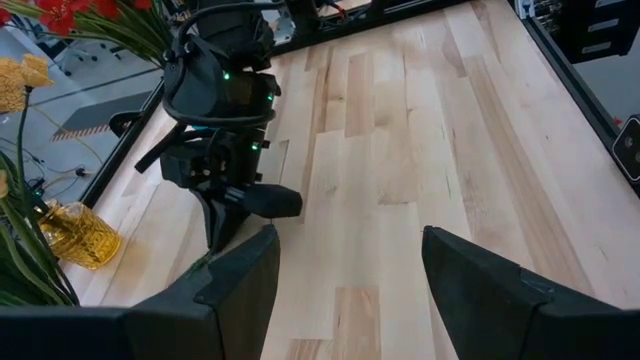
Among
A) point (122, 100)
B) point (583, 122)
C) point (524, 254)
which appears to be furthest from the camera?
point (122, 100)

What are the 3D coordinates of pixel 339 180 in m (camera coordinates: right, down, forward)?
(0.021, -0.003, 0.411)

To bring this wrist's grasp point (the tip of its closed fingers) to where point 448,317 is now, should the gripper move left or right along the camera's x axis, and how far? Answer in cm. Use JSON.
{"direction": "right", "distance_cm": 2.4}

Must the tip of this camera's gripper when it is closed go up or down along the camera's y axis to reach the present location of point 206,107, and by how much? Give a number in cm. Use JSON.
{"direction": "up", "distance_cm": 8.6}

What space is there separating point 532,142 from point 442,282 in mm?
336

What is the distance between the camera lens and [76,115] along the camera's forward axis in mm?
3267

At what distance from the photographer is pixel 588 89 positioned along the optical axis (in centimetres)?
37.1

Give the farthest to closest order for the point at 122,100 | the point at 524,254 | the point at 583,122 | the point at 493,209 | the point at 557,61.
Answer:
the point at 122,100
the point at 557,61
the point at 583,122
the point at 493,209
the point at 524,254

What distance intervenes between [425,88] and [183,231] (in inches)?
15.68

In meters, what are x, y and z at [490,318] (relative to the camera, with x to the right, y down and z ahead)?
(0.037, 0.030, 0.070)

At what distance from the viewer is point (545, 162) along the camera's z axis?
1.088 ft

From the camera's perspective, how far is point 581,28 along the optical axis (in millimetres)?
589

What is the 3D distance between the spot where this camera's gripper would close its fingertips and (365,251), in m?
0.24

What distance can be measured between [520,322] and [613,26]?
0.78m

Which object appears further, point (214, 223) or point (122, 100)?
point (122, 100)

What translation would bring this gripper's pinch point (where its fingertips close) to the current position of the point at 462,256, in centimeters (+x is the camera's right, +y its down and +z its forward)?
(2.5, -0.1, -2.9)

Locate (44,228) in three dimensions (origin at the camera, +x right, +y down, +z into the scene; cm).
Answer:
(-34.8, 5.7, 39.9)

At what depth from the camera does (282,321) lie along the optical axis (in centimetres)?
31.8

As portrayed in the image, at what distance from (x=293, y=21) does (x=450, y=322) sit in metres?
0.68

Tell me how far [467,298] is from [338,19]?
68.2 cm

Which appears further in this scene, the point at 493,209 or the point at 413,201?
the point at 413,201

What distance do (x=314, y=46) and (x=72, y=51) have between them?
19.795 ft

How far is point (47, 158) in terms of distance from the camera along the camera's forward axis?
2844 millimetres

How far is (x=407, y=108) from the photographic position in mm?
455

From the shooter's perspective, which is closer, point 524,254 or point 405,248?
point 524,254

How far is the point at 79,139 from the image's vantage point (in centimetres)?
287.2

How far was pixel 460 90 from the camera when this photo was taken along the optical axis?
441mm
